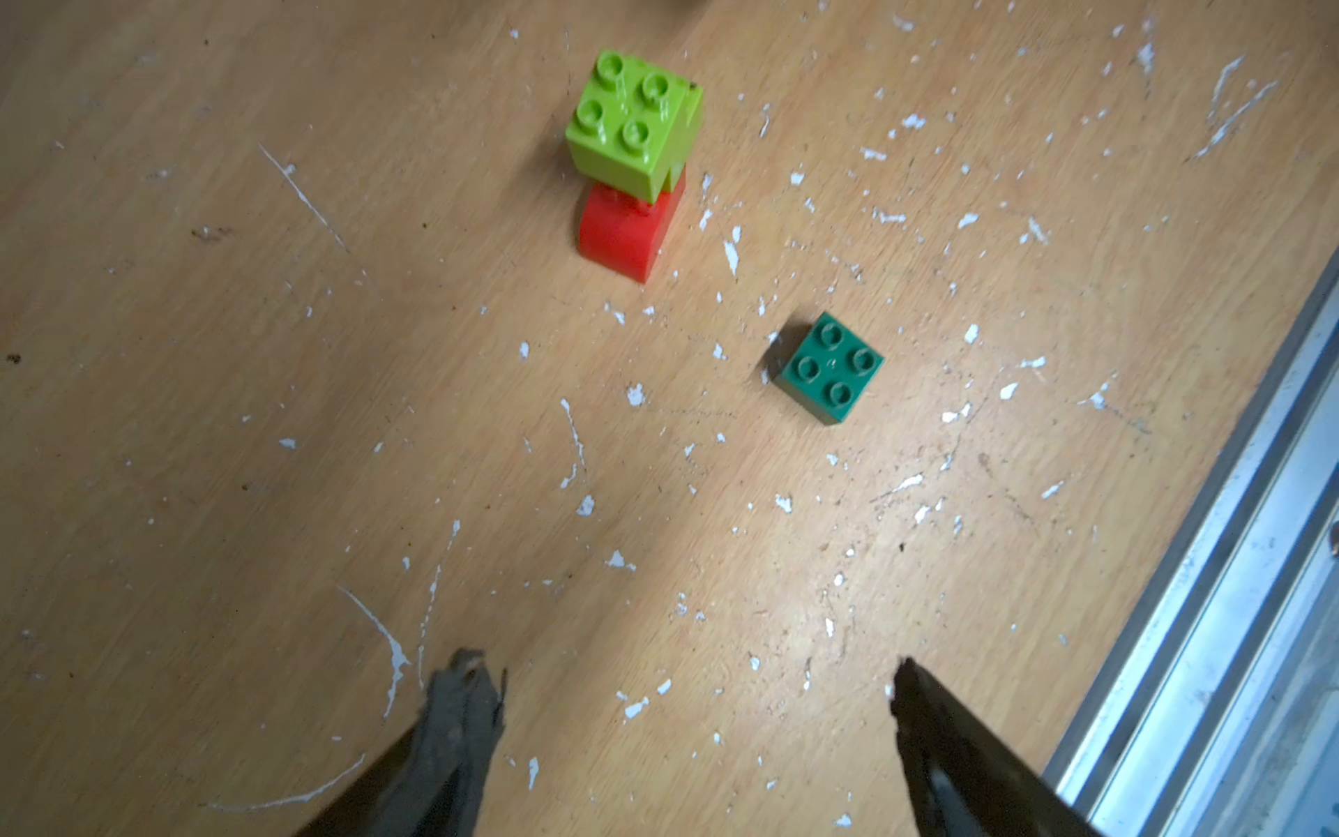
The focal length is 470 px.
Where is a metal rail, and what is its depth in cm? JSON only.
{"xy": [1231, 579], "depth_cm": 21.0}
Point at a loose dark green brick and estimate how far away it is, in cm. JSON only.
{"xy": [829, 366], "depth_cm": 19.2}
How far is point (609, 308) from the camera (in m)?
0.21
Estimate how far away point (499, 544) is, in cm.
20.3
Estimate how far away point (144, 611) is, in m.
0.20
